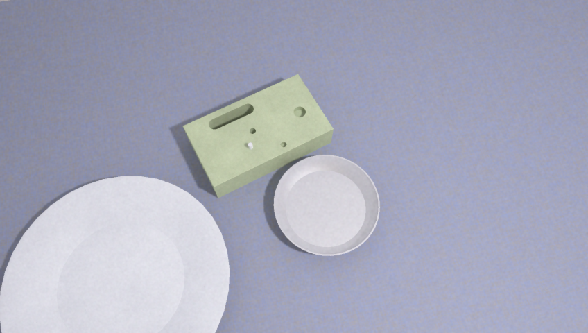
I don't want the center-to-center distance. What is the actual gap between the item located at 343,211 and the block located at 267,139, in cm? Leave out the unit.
1

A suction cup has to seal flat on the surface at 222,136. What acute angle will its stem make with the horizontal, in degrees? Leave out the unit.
90

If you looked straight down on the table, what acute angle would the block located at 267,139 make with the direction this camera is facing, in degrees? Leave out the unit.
60

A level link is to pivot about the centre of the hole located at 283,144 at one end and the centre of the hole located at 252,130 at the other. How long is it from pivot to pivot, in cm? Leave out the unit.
4

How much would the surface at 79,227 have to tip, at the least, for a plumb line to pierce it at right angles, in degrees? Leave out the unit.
20

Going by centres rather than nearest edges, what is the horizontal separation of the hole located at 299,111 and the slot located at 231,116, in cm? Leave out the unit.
8

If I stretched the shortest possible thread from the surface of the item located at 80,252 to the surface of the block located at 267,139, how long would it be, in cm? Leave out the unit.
2

